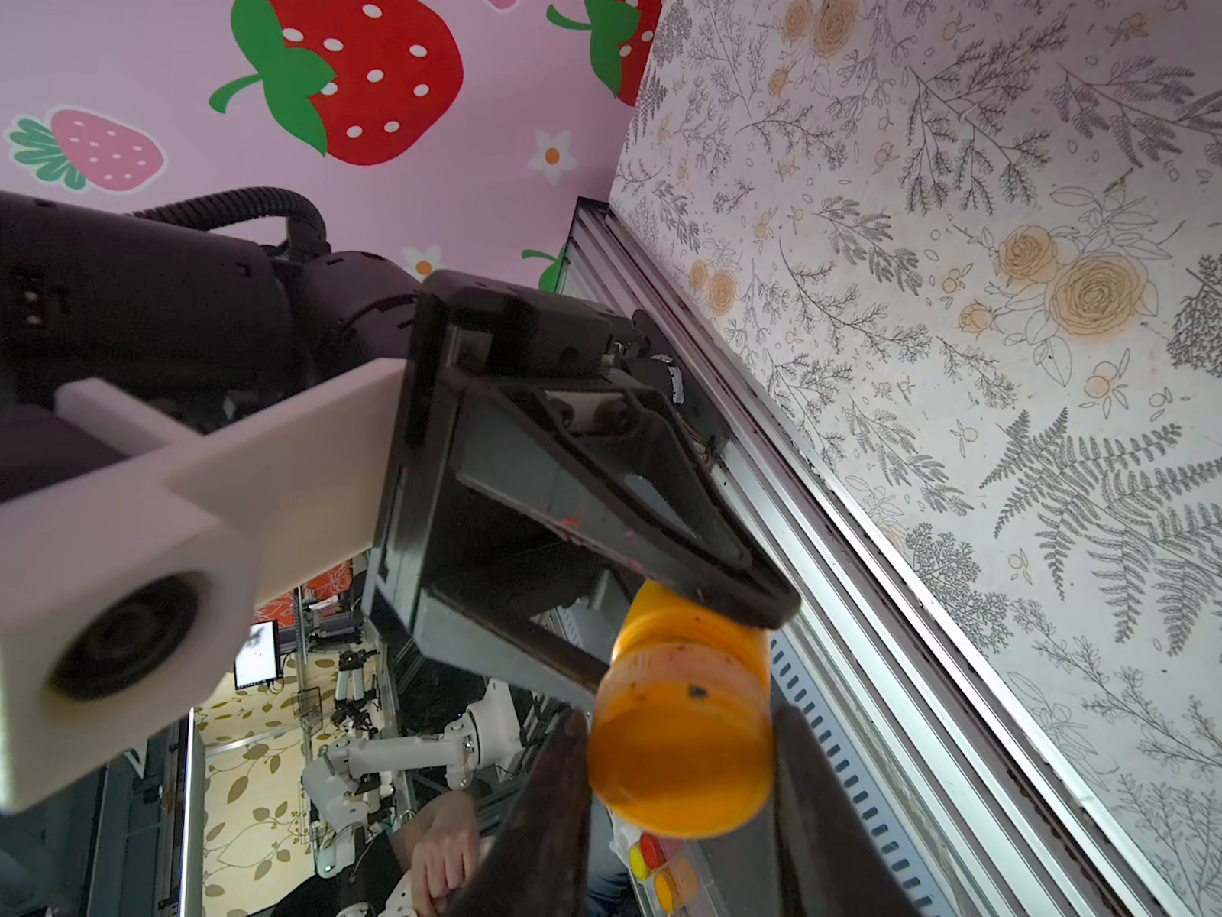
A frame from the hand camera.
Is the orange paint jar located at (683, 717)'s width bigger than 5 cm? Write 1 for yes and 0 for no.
0
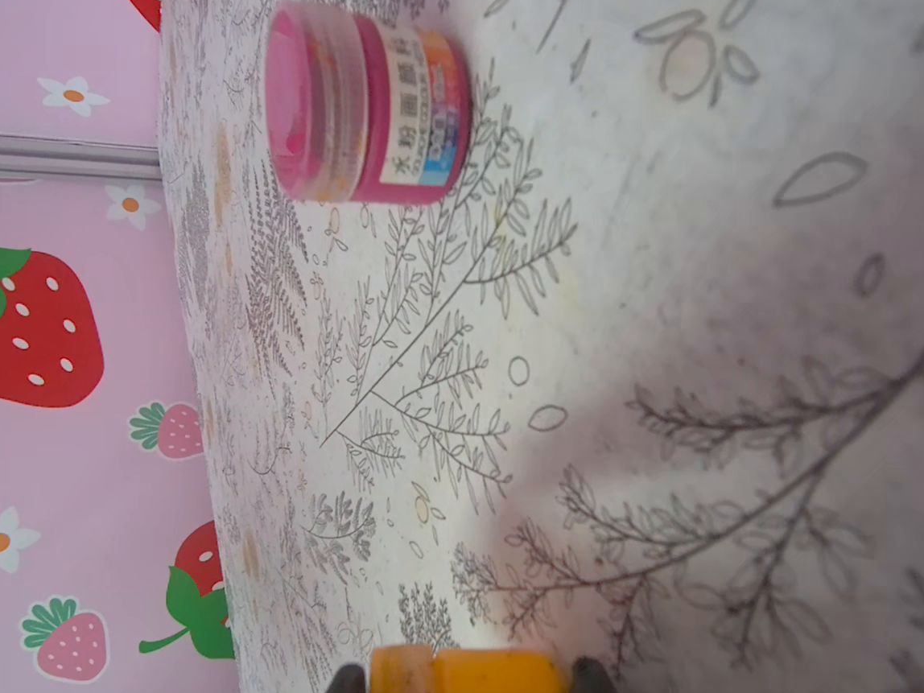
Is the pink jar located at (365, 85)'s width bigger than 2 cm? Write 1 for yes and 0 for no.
1
